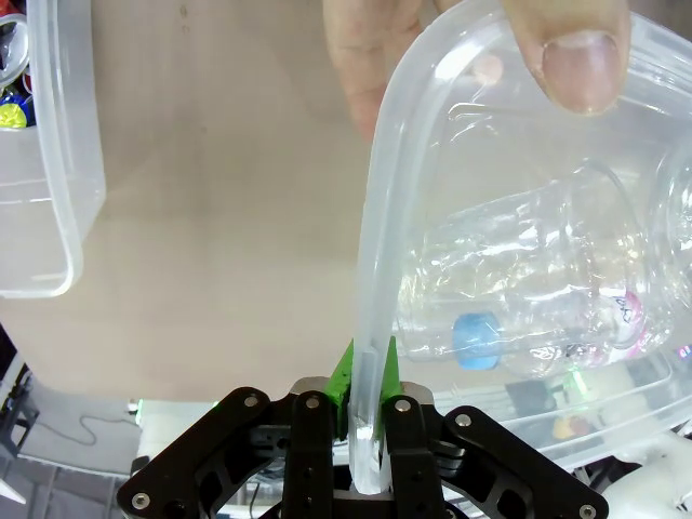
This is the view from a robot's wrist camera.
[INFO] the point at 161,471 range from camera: 7.9 centimetres
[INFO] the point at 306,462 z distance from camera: 8.5 centimetres
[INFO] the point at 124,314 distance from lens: 36.1 centimetres
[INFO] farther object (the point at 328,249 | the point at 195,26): the point at 328,249
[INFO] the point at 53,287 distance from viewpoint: 21.8 centimetres
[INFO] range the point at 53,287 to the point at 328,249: 22.4 centimetres
